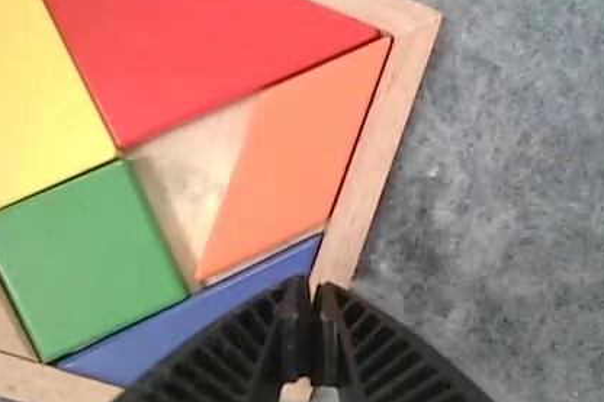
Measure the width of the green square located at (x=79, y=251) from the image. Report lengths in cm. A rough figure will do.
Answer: 4 cm
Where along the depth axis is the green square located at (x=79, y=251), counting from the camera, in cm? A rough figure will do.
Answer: 15 cm
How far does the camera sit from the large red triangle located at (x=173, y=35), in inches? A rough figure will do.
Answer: 6 in
